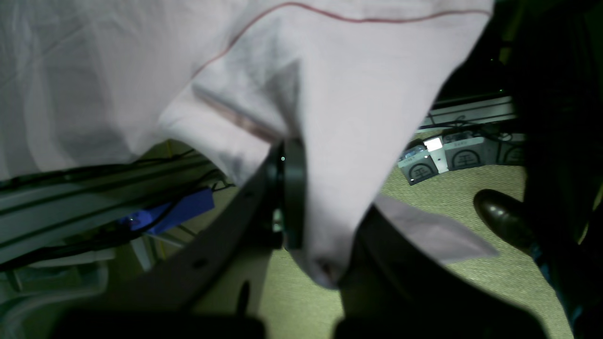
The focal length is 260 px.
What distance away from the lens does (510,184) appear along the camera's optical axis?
726 mm

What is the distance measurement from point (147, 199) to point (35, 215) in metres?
0.103

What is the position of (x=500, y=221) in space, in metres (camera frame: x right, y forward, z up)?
(0.519, 0.672, -0.136)

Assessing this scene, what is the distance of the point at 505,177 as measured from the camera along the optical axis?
28.68 inches

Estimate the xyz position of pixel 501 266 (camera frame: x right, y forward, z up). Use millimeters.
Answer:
(574, 740, -280)

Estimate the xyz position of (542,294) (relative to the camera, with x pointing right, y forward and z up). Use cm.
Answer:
(67.3, 71.2, -34.8)

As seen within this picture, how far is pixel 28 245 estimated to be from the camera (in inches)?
9.13

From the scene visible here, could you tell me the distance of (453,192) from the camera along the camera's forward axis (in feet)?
2.565

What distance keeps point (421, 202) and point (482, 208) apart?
0.160 meters

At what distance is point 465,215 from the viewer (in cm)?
78.0

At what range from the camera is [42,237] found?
0.789 feet

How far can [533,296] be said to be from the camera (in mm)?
722

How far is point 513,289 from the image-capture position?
2.420 feet

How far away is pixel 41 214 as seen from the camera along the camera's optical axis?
0.787 feet

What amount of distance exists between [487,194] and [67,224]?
89.5cm

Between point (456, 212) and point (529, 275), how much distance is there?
24.7cm
